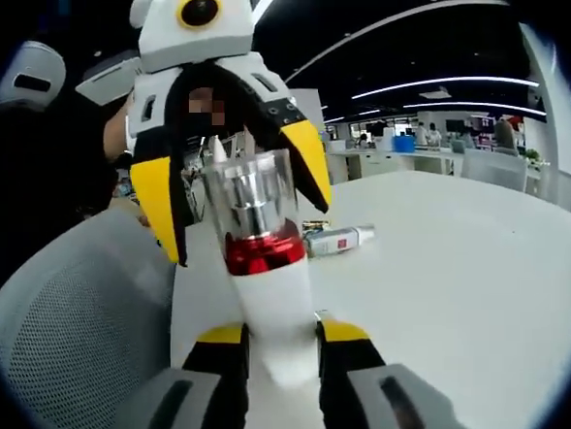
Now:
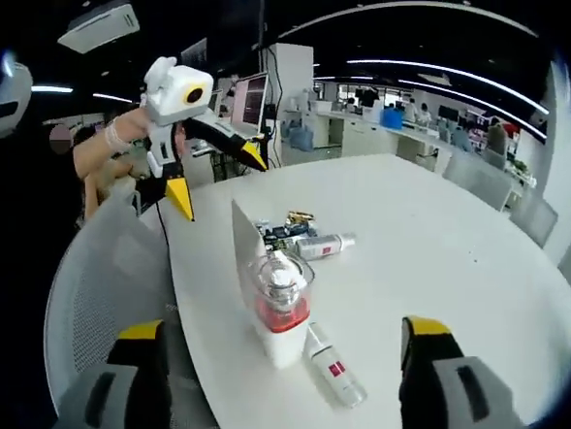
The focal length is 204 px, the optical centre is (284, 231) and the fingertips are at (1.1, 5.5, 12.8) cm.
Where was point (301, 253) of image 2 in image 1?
[313, 249]
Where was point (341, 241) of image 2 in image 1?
[358, 232]
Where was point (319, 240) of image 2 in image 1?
[332, 233]
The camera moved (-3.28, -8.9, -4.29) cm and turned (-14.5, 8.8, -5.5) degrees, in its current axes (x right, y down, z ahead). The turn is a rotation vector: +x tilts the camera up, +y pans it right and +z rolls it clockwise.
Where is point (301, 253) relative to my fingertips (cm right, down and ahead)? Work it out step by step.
Match in image 1: (313, 249)
Lens distortion: small
Without the rotation = (313, 249) rotated by (14.5, -8.8, 5.5) degrees = (282, 198)
Parallax in y = 198 - 253 = -55 px
Pixels from centre = 198 - 231 = -33 px
Depth = (focal length · move down - pixels from centre · move ahead) / parallax = (204 · (-8.9) - (-33) · (-4.29)) / (-55) = (-1815.6 - 141.57) / (-55) = -1957.17 / (-55) = 35.6 cm
Right of the camera ≈ 3.0 cm
Down from the camera ≈ 4.0 cm
From the fingertips = (right, down, depth) - fingertips = (3.0, 4.0, 35.6) - (1.1, 5.5, 12.8) = (1.9, -1.5, 22.8) cm
If I closed now, would that point be between the fingertips? no
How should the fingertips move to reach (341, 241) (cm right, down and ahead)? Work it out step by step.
Match in image 1: (358, 232)
Lens distortion: small
Without the rotation = (358, 232) rotated by (14.5, -8.8, 5.5) degrees = (328, 186)
Parallax in y = 186 - 241 = -55 px
Pixels from centre = 186 - 231 = -45 px
Depth = (focal length · move down - pixels from centre · move ahead) / parallax = (204 · (-8.9) - (-45) · (-4.29)) / (-55) = (-1815.6 - 193.05) / (-55) = -2008.65 / (-55) = 36.5 cm
Right of the camera ≈ 10.4 cm
Down from the camera ≈ 1.8 cm
From the fingertips = (right, down, depth) - fingertips = (10.4, 1.8, 36.5) - (1.1, 5.5, 12.8) = (9.3, -3.7, 23.7) cm
If I closed now, would that point be between the fingertips? no
